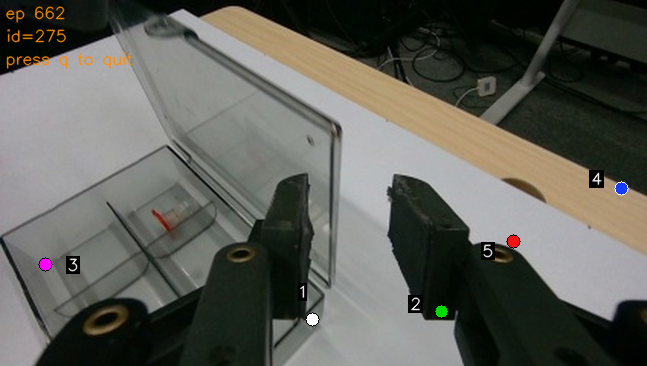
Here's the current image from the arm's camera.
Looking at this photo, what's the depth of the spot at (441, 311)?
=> Its depth is about 3.0 inches.
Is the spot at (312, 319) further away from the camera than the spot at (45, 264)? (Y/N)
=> N.
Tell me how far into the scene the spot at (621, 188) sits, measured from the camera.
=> About 12.8 inches from the camera.
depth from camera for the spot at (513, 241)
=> It's 10.4 inches away.
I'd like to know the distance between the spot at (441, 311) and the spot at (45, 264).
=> Straight line: 11.6 inches.
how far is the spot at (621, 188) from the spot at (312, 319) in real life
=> That's roughly 13.2 inches.
